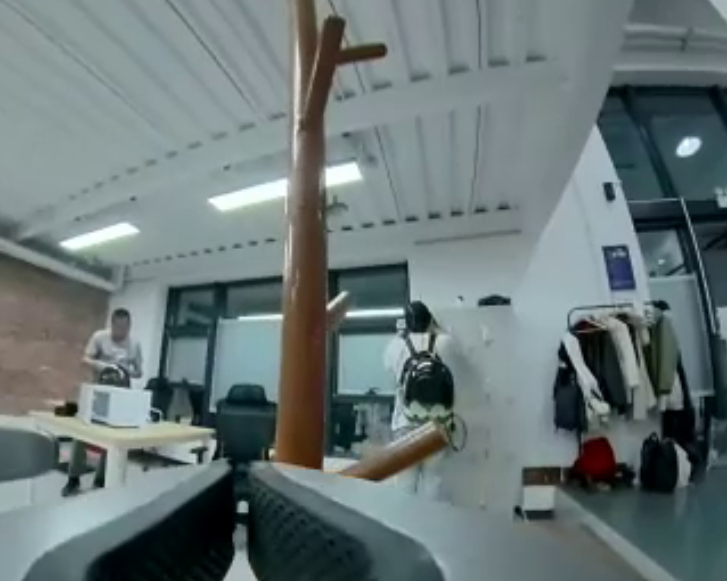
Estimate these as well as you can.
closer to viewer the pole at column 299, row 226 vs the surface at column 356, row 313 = pole at column 299, row 226
